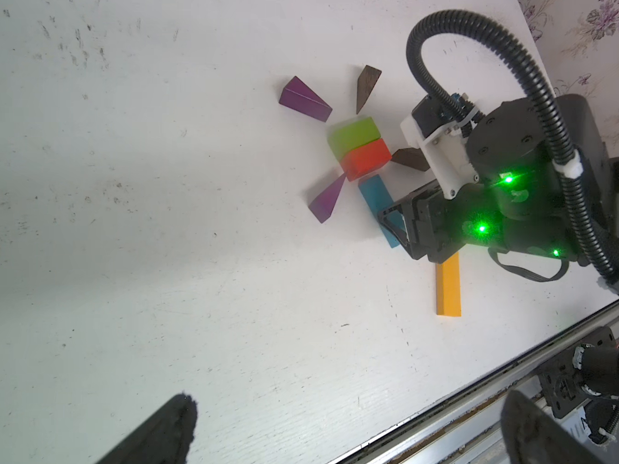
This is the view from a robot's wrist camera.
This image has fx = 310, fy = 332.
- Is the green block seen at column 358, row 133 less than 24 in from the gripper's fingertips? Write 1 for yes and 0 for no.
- 1
